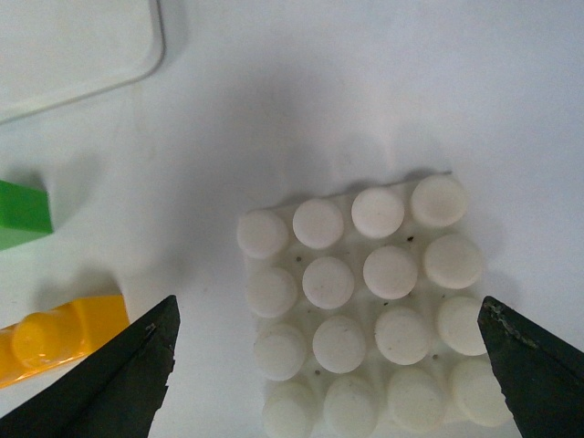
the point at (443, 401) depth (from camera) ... 16.5cm.
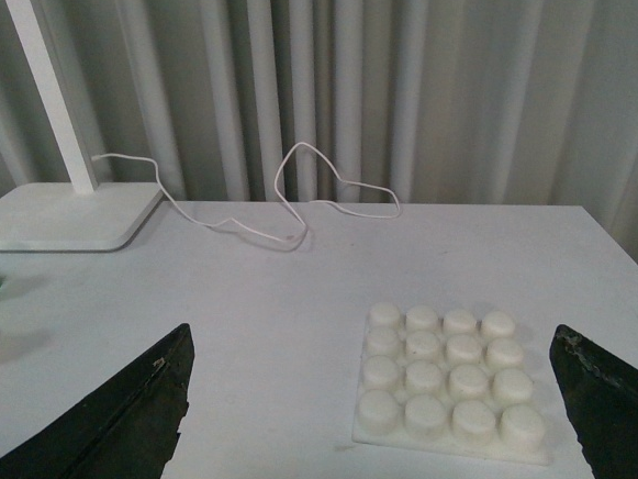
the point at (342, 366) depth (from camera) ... 35.1cm.
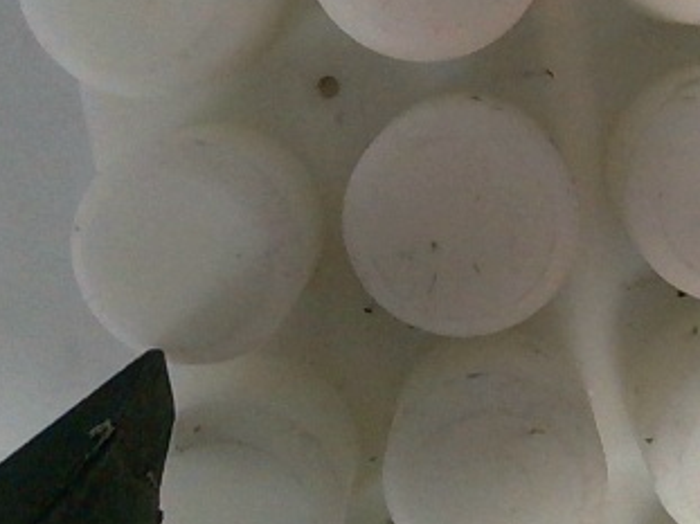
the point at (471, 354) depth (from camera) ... 10.6cm.
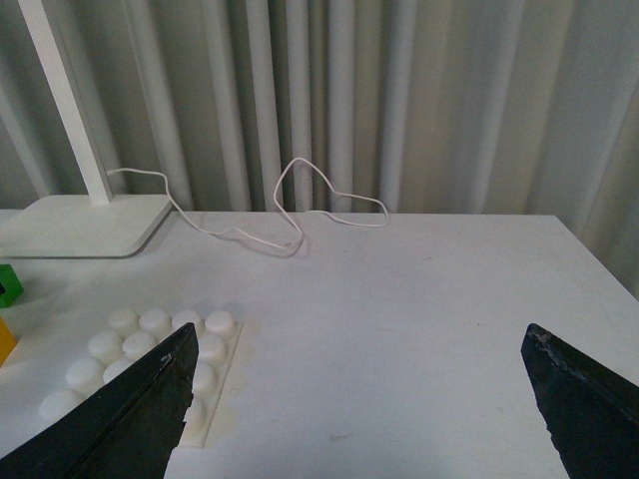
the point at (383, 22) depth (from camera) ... 50.7cm.
